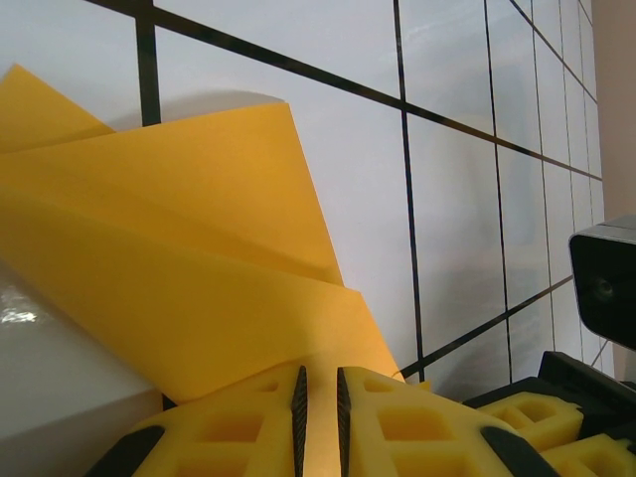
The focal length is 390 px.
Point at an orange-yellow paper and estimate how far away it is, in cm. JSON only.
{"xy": [175, 236], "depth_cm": 7.8}
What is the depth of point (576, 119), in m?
0.403
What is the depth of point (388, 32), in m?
0.145
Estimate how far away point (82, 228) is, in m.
0.065
